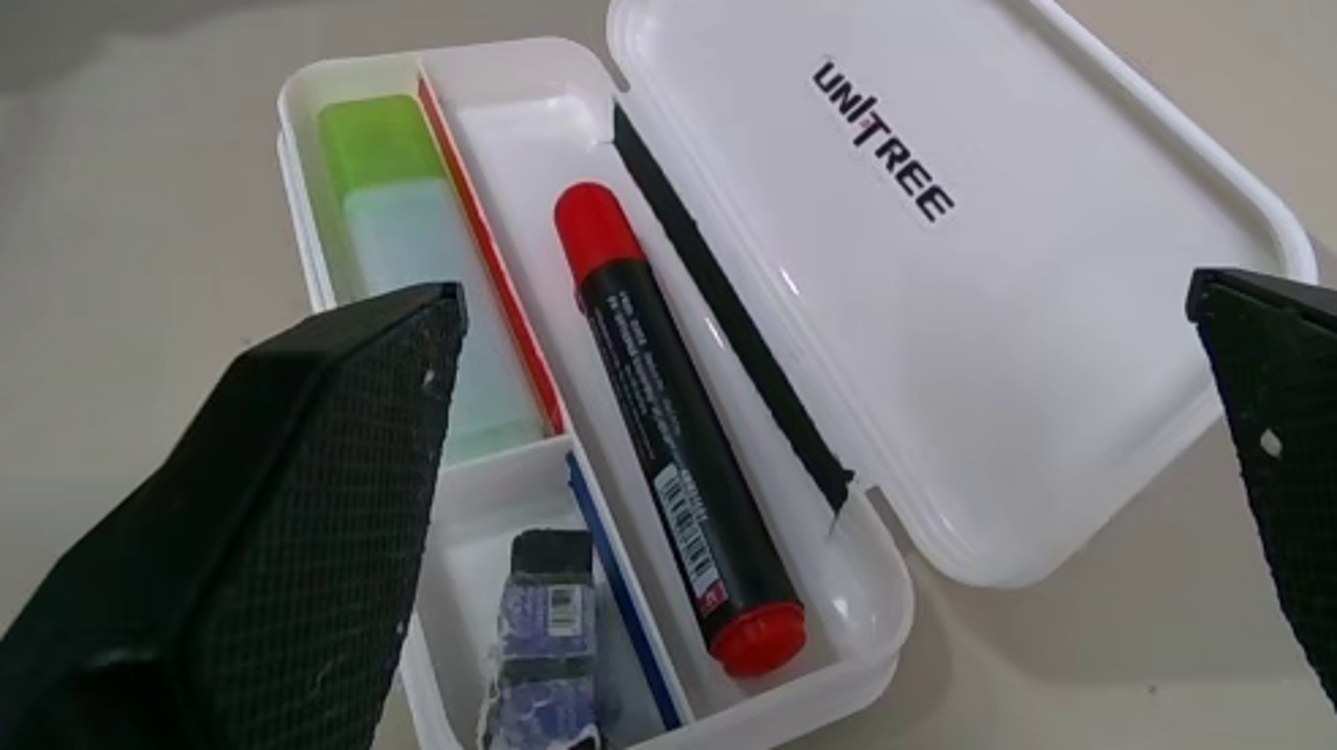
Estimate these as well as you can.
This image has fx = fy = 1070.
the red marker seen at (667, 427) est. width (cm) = 1.8
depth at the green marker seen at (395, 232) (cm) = 25.2
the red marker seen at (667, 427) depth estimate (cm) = 21.8
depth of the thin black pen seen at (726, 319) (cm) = 24.6
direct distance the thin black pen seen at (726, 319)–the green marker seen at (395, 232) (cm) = 8.1
